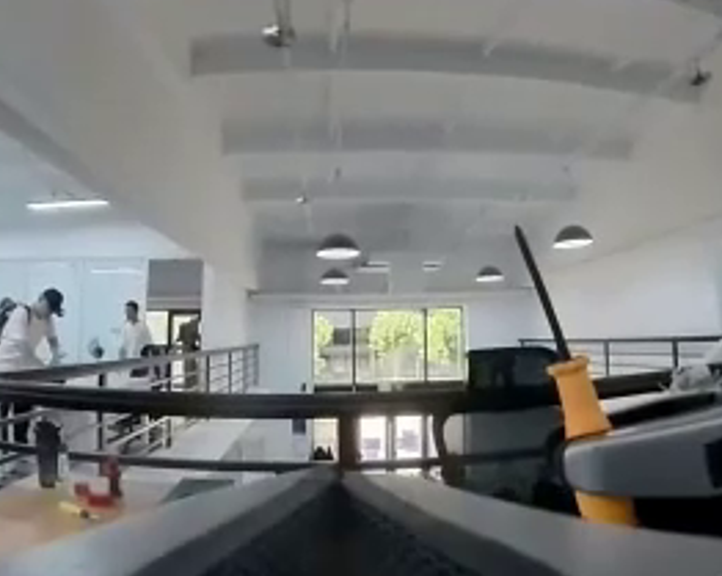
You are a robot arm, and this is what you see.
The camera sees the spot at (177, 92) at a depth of 3382 mm.
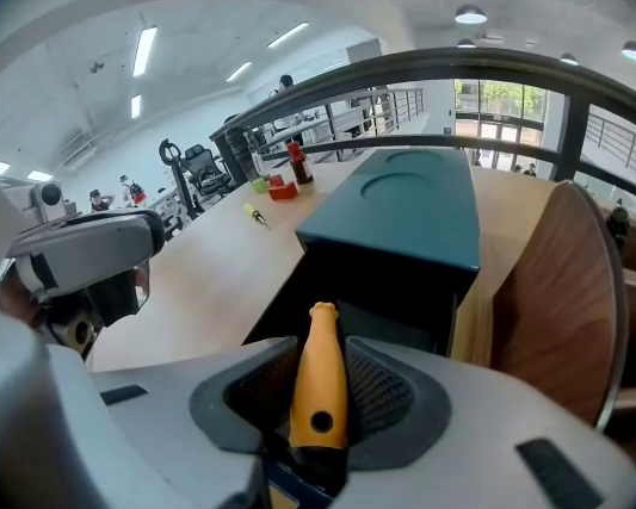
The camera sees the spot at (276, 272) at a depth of 242 mm.
